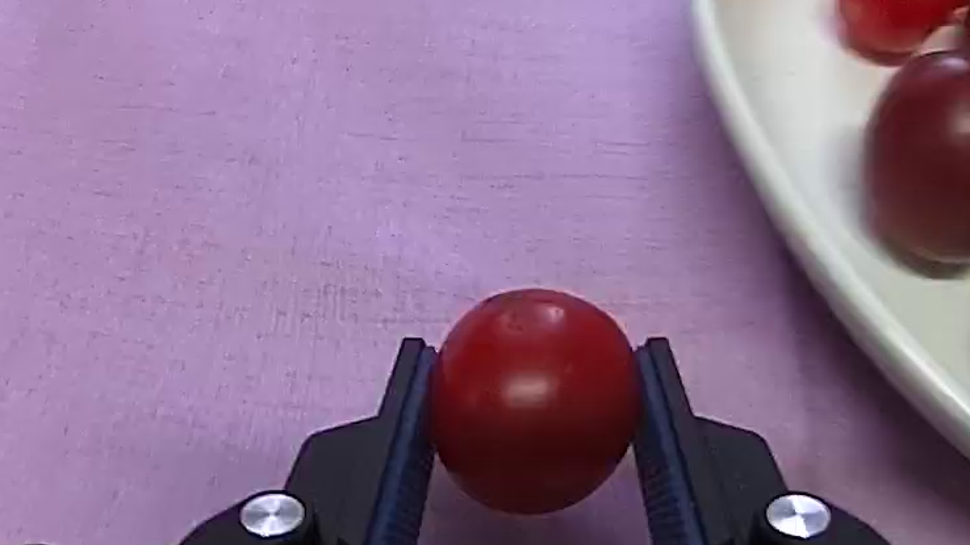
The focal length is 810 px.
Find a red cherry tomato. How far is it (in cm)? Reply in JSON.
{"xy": [531, 406], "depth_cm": 10.2}
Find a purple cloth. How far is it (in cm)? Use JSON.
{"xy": [57, 170], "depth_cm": 16.2}
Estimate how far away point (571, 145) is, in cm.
18.0
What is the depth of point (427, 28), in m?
0.200
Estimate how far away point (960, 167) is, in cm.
13.7
